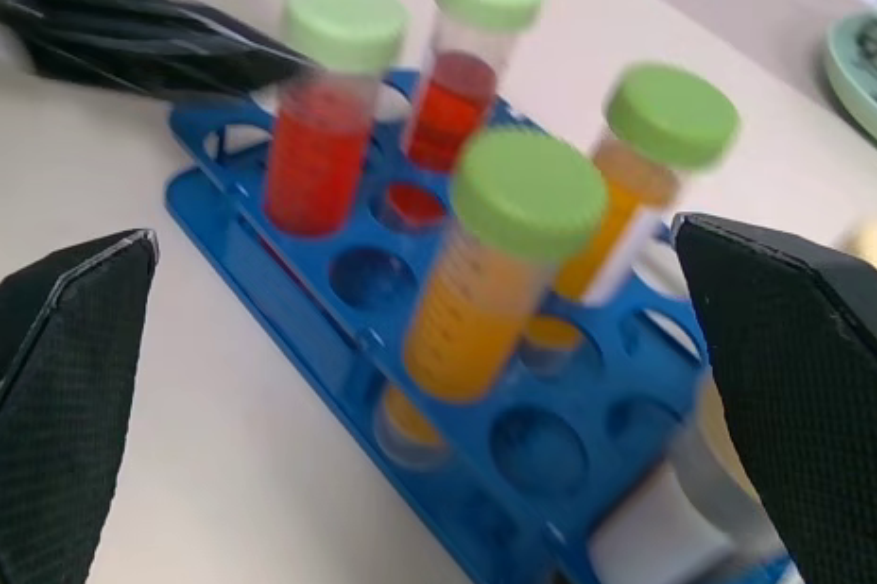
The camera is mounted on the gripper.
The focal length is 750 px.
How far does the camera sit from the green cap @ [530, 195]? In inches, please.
6.1 inches, roughly.

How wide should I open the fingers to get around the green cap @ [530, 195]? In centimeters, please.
I'd estimate 3.1 centimeters.

